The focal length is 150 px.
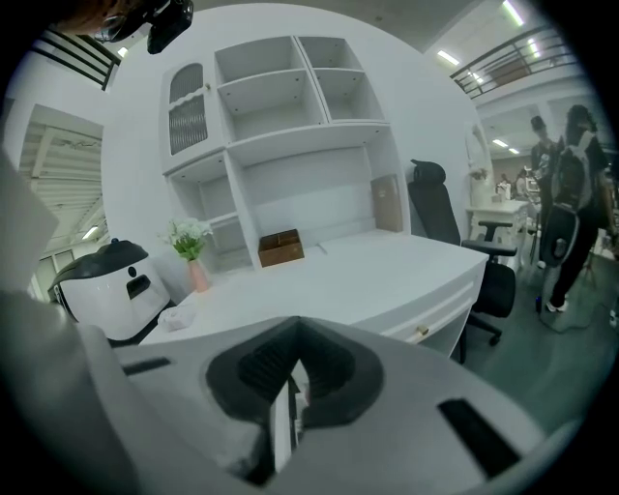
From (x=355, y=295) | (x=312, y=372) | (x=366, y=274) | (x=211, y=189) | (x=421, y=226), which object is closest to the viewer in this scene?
(x=312, y=372)

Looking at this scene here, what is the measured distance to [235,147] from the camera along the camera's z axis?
44.4cm

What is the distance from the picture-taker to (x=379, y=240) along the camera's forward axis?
0.598m

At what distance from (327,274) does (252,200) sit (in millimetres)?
545

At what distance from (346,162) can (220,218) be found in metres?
0.684

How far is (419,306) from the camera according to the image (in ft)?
0.781

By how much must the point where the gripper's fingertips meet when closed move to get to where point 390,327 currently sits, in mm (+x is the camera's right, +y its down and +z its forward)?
(172, 103, 133)

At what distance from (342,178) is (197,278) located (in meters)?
0.823

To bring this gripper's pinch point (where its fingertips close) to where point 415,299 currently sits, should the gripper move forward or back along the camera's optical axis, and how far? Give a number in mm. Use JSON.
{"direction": "forward", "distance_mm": 124}

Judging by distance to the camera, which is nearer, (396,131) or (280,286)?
(280,286)

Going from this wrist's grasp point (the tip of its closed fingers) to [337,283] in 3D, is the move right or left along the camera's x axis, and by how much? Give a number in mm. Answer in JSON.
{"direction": "right", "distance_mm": 87}

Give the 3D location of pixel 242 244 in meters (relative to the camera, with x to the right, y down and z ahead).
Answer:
(-0.337, -0.018, 0.744)

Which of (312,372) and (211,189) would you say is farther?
(211,189)

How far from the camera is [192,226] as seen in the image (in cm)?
40.4

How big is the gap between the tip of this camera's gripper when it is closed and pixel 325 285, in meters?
0.265

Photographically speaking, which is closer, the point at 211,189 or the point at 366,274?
the point at 366,274

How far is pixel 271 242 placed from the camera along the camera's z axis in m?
0.655

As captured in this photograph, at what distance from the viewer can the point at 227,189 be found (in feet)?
2.182

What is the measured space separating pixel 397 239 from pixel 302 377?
587 mm

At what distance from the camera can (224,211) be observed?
689 mm

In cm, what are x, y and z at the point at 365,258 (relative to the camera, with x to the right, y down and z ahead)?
(19.7, 3.7, 46.1)

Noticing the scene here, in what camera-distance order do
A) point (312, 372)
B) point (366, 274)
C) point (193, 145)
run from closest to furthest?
point (312, 372)
point (366, 274)
point (193, 145)

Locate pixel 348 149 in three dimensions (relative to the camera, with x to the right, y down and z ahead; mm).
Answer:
(238, -540, 697)

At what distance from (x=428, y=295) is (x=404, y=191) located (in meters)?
0.506

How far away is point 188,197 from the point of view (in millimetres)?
538

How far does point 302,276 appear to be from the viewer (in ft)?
1.444

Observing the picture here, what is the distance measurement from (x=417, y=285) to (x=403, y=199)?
0.473m
